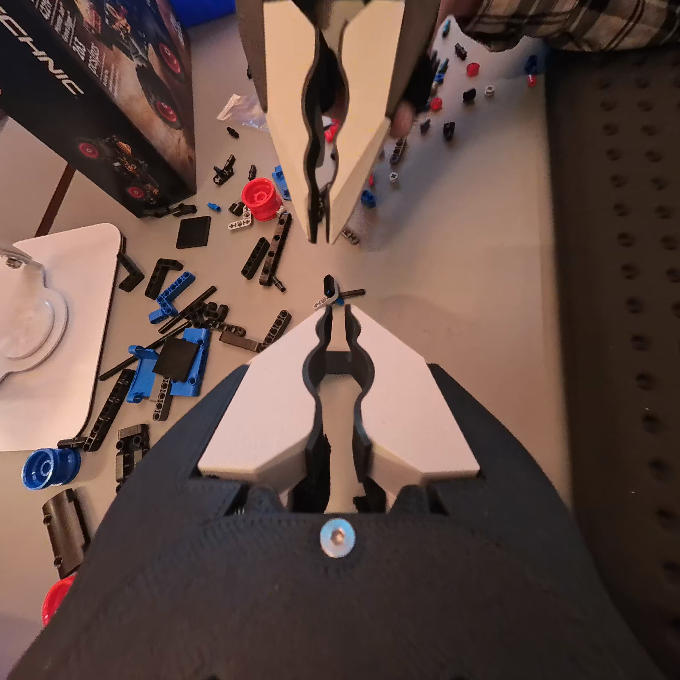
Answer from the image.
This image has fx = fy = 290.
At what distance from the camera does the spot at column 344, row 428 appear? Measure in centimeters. Approx. 20.2cm
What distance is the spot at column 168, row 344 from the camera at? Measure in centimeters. Approx. 23.8cm
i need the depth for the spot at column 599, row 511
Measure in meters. Approx. 0.148m
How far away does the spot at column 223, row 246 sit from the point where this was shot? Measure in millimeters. Approx. 268mm
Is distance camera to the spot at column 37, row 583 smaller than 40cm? Yep
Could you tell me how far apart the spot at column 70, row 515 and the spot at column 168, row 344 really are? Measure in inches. Approx. 5.7in
